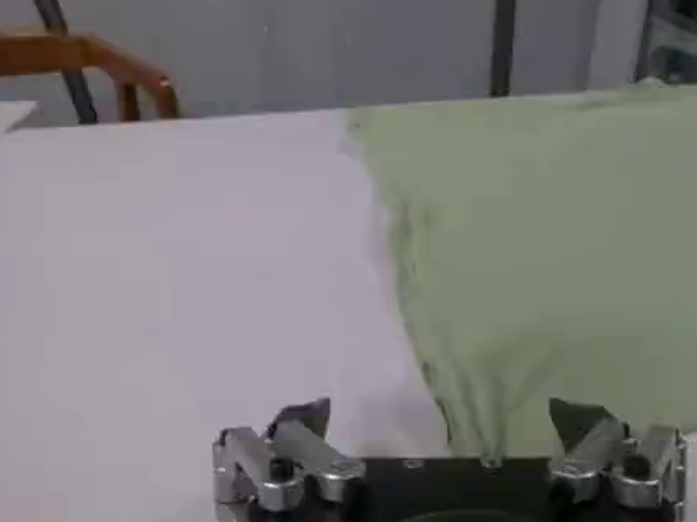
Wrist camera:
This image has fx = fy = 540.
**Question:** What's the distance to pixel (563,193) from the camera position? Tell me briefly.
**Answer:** The z-distance from the camera to pixel (563,193) is 43.7 cm.

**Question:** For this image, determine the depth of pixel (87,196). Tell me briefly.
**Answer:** The z-distance from the camera to pixel (87,196) is 49.4 cm.

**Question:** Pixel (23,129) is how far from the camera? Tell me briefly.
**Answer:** Pixel (23,129) appears at a camera distance of 64.7 cm.

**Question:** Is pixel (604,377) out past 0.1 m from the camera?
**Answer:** yes

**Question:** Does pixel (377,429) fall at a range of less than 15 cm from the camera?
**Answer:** no

